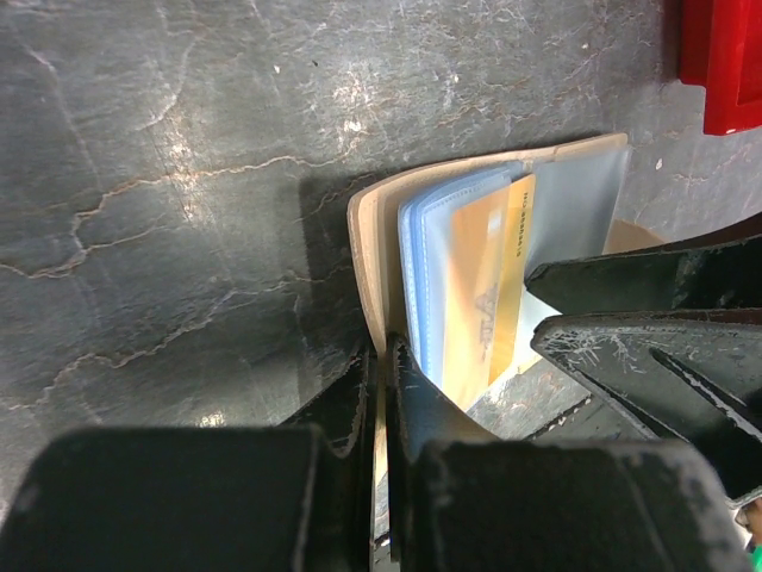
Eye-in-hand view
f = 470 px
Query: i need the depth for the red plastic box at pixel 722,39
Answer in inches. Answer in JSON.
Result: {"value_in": 7.3}
